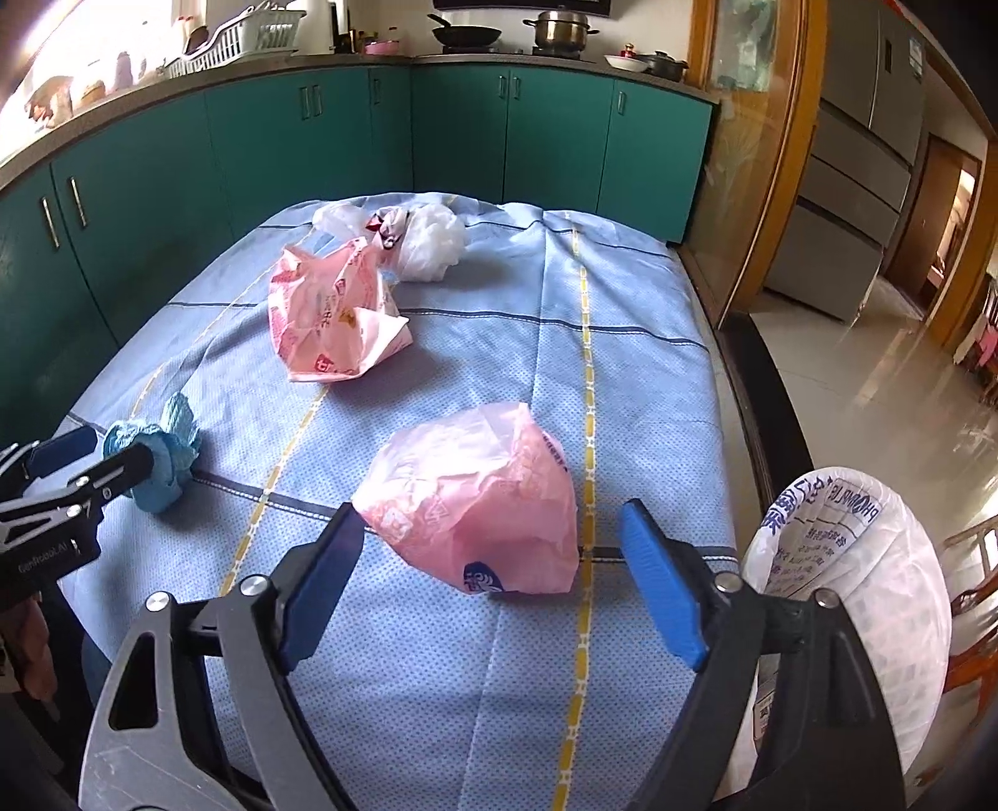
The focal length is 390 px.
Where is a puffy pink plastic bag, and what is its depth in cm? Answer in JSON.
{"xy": [479, 511], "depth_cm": 10.4}
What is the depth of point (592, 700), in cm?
11.3
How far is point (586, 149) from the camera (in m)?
1.317
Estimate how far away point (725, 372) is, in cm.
101.4
